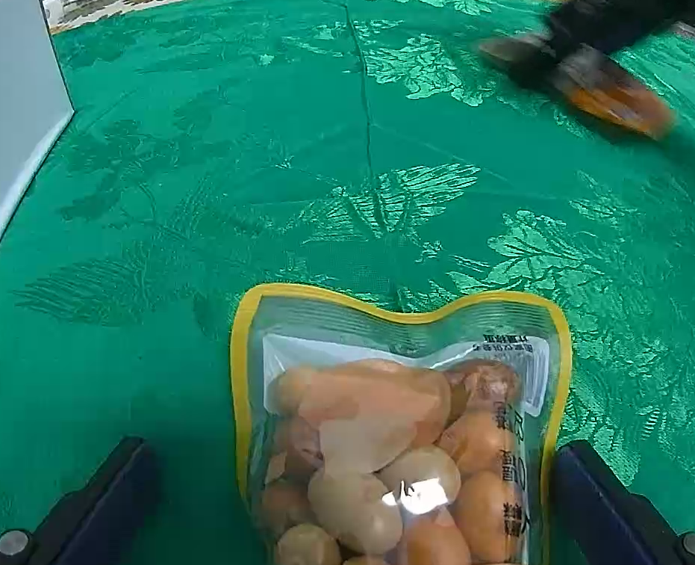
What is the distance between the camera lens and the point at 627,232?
0.523ft

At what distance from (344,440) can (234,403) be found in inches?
1.55

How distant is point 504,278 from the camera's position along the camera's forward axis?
0.471ft

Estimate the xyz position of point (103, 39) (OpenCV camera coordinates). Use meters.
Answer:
(-0.207, -0.210, 0.313)

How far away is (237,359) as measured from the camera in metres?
0.123

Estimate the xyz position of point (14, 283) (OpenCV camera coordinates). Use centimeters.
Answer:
(-12.7, -0.2, 14.3)

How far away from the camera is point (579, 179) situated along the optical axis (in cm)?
18.0

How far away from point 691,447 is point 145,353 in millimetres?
166

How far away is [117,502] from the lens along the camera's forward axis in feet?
0.256

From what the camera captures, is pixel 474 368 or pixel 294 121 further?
pixel 294 121

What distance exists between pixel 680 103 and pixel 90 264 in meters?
0.371

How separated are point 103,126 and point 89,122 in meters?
0.016

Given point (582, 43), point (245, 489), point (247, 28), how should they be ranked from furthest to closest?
point (247, 28), point (582, 43), point (245, 489)

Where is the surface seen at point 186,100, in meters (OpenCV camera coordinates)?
(-0.086, -0.098, 0.221)

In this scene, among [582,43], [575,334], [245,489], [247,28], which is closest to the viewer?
[245,489]

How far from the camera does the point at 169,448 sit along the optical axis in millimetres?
107

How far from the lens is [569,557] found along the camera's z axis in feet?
0.288

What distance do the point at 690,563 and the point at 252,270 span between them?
5.45 inches

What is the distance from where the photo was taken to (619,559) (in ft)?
0.209

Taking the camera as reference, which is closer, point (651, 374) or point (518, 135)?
point (651, 374)

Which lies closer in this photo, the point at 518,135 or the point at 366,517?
the point at 366,517

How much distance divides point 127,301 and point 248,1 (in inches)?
12.94

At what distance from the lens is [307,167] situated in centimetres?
17.9
